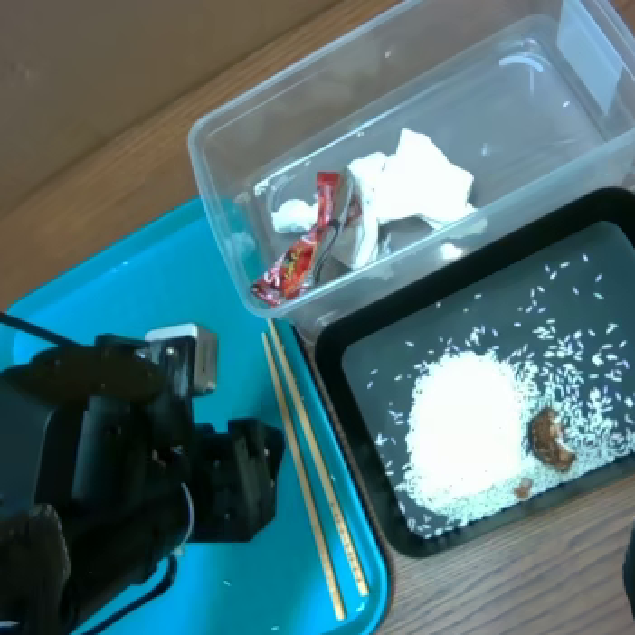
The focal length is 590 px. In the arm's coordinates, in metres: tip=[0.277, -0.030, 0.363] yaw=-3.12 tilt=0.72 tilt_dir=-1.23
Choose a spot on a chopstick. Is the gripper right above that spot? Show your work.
Chopstick: pixel (284, 413)
Spot straight below the gripper: (477, 487)
Error right in the picture ≈ -0.158 m
Error up in the picture ≈ 0.059 m
Picture right, in the arm's axes = (cos(yaw), sin(yaw)) = (cos(-3.12), sin(-3.12)) = (-1.000, -0.022)
Picture up, in the arm's axes = (-sin(yaw), cos(yaw)) = (0.022, -1.000)
Move = error right · picture right + error up · picture up = -0.158 · (-1.000, -0.022) + 0.059 · (0.022, -1.000) = (0.159, -0.056) m
Goal = tip + move = (0.277, -0.030) + (0.159, -0.056) = (0.436, -0.086) m
Length of the move = √(0.159² + (-0.056)²) = 0.169 m
Lined up (within 0.02 m)? 0.169 ≥ 0.02, so no
